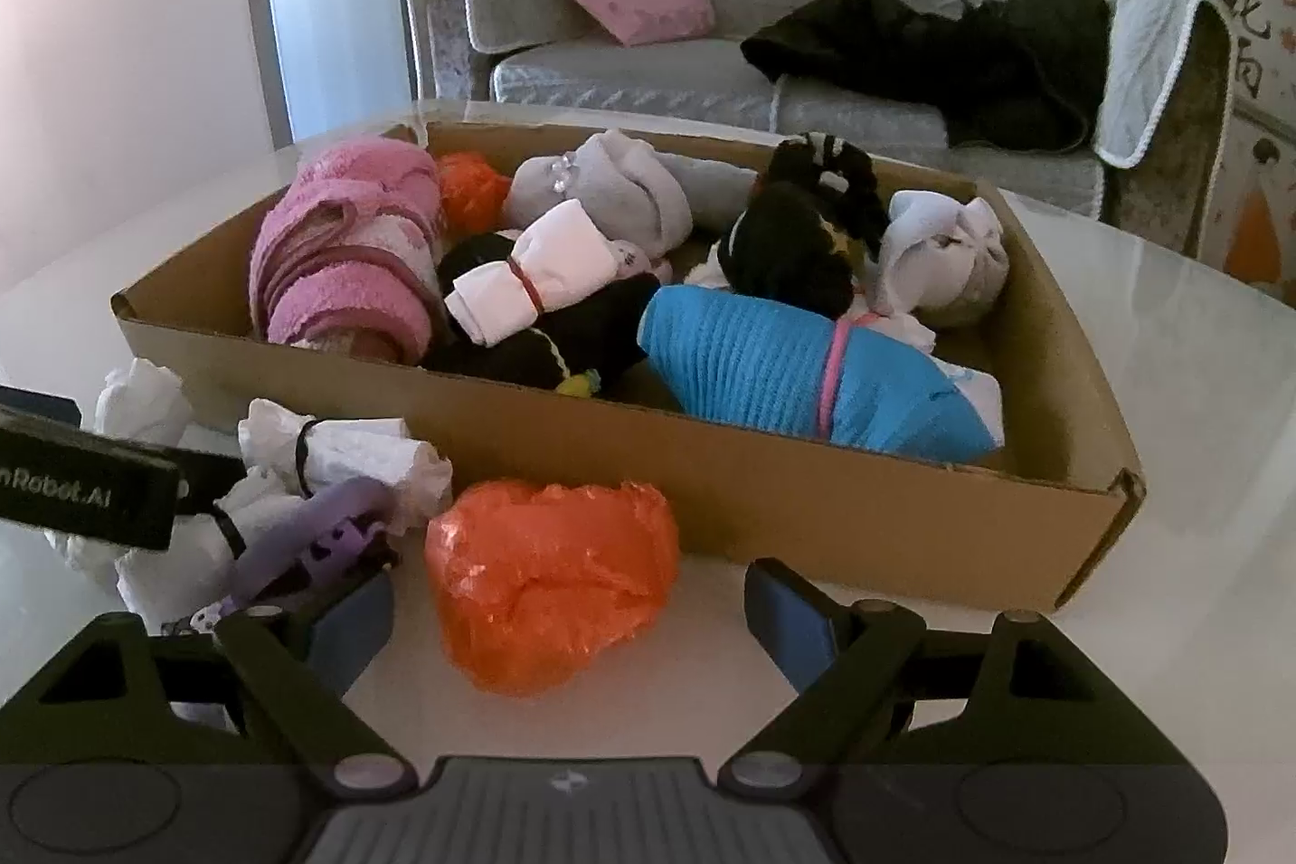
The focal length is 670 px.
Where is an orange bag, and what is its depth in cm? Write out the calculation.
Position in the image: (554, 575)
Edge pixels: (432, 588), (670, 588)
Span in the image = 670 − 432 = 238 px
Real span ≈ 4.8 cm
Distance from the camera = focal length × real span ÷ span in the image = 670 × 4.8 ÷ 238 = 13.5 cm
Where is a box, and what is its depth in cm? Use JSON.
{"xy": [1016, 530], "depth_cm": 12.4}
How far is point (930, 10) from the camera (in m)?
1.16
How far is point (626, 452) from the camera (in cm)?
15.0
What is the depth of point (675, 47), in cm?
129.9
